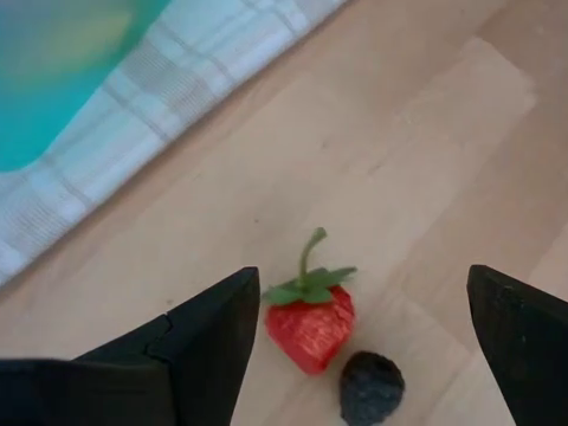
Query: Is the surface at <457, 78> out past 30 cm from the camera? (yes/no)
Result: no
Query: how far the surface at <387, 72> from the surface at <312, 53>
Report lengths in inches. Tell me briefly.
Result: Straight-line distance, the surface at <387, 72> to the surface at <312, 53>: 1.5 in.
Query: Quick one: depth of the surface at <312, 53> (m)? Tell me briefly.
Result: Along the camera's viewing axis, the surface at <312, 53> is 0.187 m out.
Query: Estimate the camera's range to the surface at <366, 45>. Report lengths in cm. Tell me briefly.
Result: The distance from the camera to the surface at <366, 45> is 19.0 cm.
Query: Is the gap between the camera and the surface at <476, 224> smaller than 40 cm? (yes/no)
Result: yes
